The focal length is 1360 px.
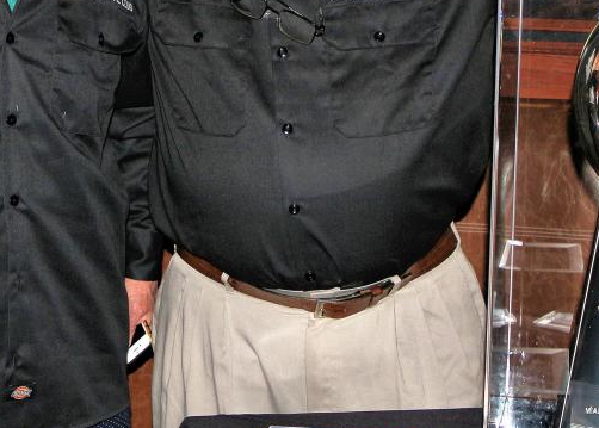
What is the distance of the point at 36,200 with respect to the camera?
6.33 feet

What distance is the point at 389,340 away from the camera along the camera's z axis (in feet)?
7.01

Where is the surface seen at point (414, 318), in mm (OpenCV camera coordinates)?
(176, 162, 2143)

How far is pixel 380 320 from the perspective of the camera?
6.98 ft

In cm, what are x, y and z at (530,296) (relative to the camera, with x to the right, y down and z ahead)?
(27, 10, 164)

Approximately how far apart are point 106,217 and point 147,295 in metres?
0.33

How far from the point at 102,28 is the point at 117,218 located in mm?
291

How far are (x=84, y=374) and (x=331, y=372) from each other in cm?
39

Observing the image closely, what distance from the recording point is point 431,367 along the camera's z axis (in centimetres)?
217

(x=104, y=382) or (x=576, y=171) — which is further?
(x=104, y=382)

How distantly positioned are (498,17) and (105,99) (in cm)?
67

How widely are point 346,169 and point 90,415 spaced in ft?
1.75

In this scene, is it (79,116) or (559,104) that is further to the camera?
(79,116)

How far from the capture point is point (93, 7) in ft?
6.51

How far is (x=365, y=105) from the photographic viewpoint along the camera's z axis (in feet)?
6.69

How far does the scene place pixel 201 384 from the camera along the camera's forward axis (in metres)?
2.21

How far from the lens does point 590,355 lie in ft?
5.24

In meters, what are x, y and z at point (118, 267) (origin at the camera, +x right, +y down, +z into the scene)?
(-0.28, 0.08, 2.07)

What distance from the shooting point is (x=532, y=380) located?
165 centimetres

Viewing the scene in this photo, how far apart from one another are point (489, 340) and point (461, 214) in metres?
0.61

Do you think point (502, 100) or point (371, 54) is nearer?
point (502, 100)
